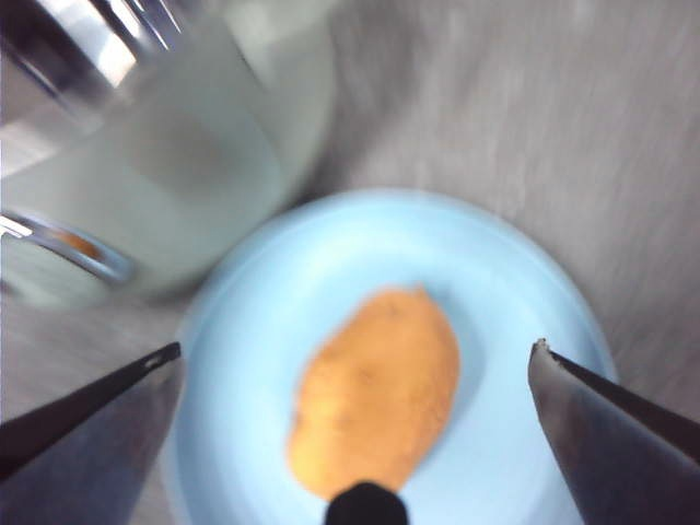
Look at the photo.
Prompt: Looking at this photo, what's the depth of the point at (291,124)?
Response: ~9.1 in

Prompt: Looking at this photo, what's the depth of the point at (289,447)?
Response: ~7.7 in

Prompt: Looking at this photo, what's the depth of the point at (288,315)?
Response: ~10.3 in

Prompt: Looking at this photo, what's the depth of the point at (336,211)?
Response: ~10.2 in

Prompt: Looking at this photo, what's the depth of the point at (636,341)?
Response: ~9.2 in

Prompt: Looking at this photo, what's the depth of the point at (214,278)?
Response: ~10.9 in

